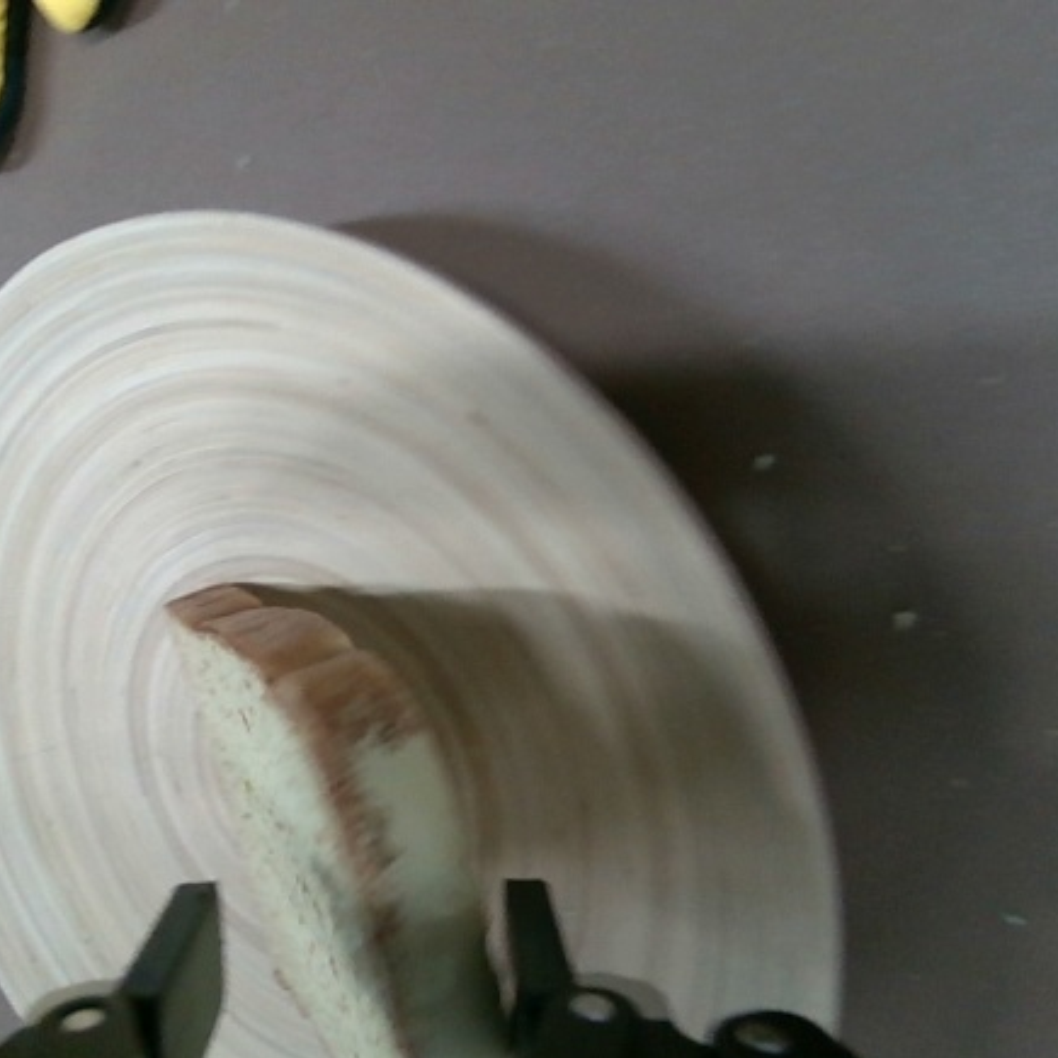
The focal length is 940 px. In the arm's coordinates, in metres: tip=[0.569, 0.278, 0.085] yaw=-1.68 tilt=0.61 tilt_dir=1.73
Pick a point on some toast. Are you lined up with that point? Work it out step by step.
Toast: at (333, 799)
Spot straight below the gripper: (359, 928)
Offset right in the picture ≈ 0.003 m
Offset up in the picture ≈ 0.028 m
Picture right, in the arm's axes = (cos(yaw), sin(yaw)) = (cos(-1.68), sin(-1.68)) = (-0.109, -0.994)
Picture up, in the arm's axes = (-sin(yaw), cos(yaw)) = (0.994, -0.109)
Move = offset right × picture right + offset up × picture up = 0.003 × (-0.109, -0.994) + 0.028 × (0.994, -0.109) = (0.028, -0.006) m
New position = tip + move = (0.569, 0.278) + (0.028, -0.006) = (0.597, 0.272) m
Distance to move = √(0.028² + (-0.006)²) = 0.029 m
Lined up (within 0.02 m)? 0.029 ≥ 0.02, so no
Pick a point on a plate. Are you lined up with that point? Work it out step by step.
Plate: at (246, 413)
Spot straight below the gripper: (359, 928)
Offset right in the picture ≈ -0.079 m
Offset up in the picture ≈ 0.081 m
Picture right, in the arm's axes = (cos(yaw), sin(yaw)) = (cos(-1.68), sin(-1.68)) = (-0.109, -0.994)
Picture up, in the arm's axes = (-sin(yaw), cos(yaw)) = (0.994, -0.109)
Move = offset right × picture right + offset up × picture up = -0.079 × (-0.109, -0.994) + 0.081 × (0.994, -0.109) = (0.089, 0.070) m
New position = tip + move = (0.569, 0.278) + (0.089, 0.070) = (0.658, 0.348) m
Distance to move = √(0.089² + 0.070²) = 0.113 m
Lined up (within 0.02 m)? 0.113 ≥ 0.02, so no
